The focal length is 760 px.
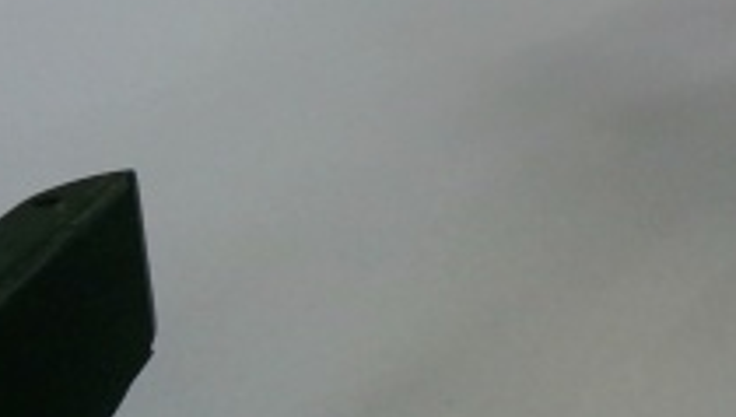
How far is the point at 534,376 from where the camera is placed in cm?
25.5

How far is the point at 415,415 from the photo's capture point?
243 mm

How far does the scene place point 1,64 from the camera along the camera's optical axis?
0.336m

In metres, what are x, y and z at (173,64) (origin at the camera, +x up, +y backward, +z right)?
(0.066, -0.350, -0.087)

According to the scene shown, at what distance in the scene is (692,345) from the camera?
0.271 metres

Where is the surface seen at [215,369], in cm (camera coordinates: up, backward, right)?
(-4.9, -24.7, -4.6)

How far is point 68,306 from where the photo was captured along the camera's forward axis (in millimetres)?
77

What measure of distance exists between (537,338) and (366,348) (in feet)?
0.199

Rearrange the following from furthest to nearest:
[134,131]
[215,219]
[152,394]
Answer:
[134,131], [215,219], [152,394]

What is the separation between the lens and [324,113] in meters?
0.338

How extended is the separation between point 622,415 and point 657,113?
0.580 feet

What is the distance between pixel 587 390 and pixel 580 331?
2.4cm

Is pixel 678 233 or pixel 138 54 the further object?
pixel 138 54

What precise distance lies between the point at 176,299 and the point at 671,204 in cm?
20.6

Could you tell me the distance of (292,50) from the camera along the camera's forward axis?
367 millimetres

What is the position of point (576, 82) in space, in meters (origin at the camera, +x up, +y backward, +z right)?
(0.065, -0.377, 0.107)

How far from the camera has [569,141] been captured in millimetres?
343

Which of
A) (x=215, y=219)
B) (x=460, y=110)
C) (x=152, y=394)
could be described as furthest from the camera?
(x=460, y=110)

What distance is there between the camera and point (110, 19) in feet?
1.207

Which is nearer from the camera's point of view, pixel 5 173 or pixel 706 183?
pixel 5 173

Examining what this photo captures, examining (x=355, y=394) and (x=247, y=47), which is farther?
(x=247, y=47)

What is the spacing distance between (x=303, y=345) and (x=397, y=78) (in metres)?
0.155

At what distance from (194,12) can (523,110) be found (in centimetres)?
17.0
